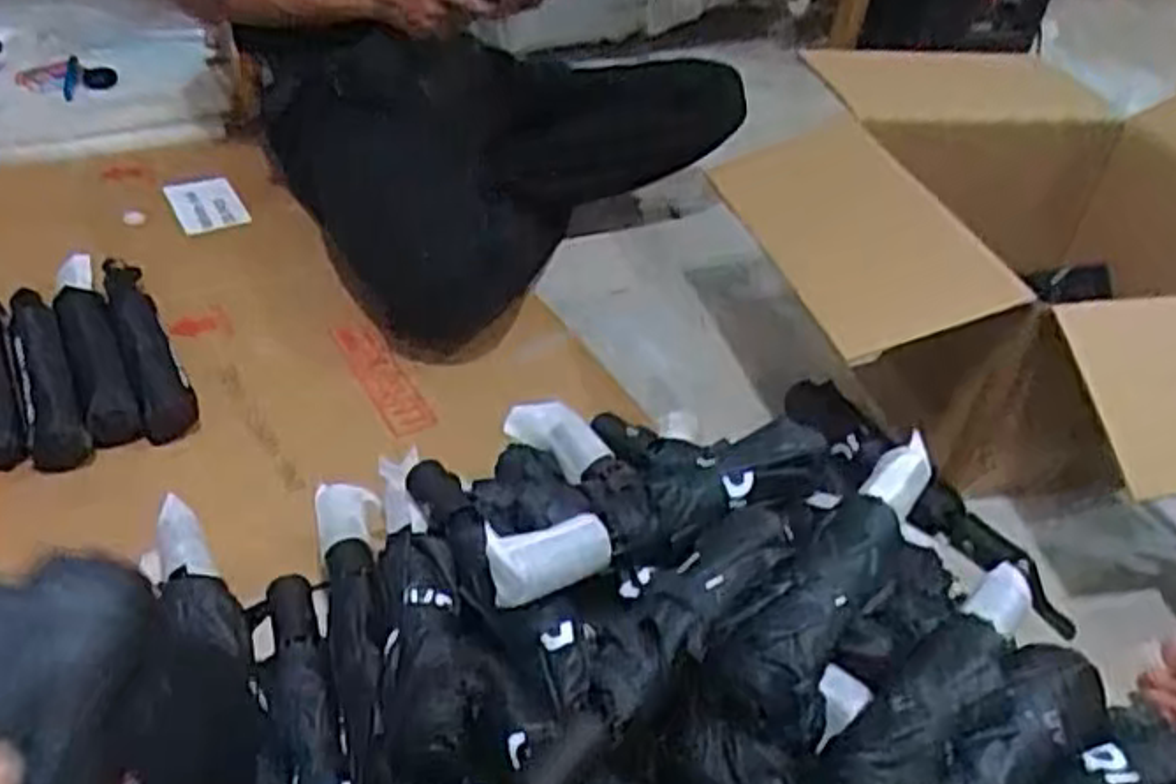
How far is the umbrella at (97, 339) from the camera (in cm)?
112.0
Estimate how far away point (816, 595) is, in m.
0.692
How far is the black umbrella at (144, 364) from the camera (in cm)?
114.9
